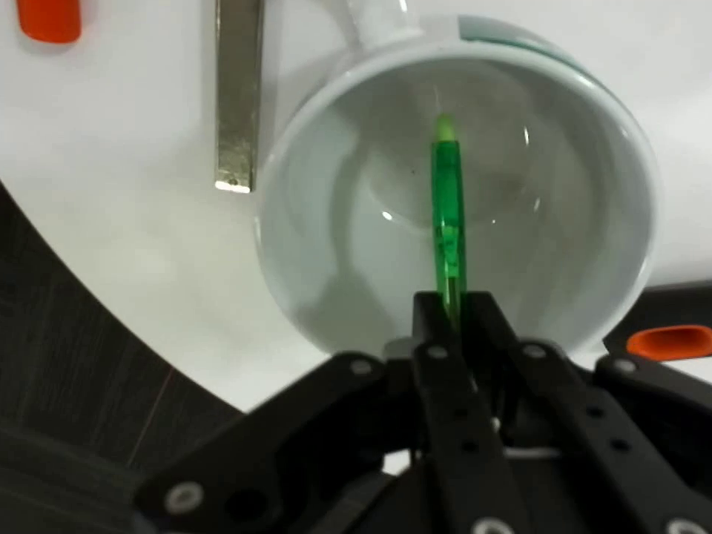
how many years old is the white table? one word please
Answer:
unknown
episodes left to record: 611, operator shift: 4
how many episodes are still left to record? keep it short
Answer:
611 episodes
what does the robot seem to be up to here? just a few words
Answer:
putting a green pen in a mug, or taking it out
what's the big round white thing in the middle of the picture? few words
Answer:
a white mug
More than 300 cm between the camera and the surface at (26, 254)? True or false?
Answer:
False.
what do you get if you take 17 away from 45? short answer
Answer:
it's 28
